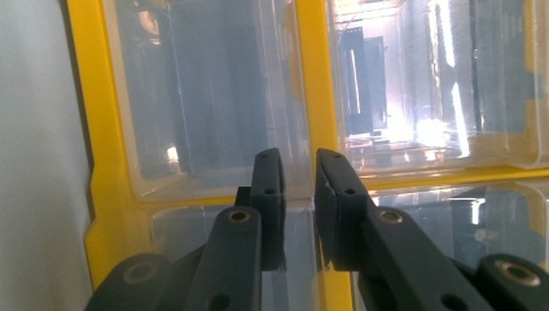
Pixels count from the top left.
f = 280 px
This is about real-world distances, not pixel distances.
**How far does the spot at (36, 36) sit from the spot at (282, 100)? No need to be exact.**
0.09 meters

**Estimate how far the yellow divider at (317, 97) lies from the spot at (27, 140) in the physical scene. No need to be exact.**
0.10 meters

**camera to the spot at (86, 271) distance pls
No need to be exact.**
0.11 meters

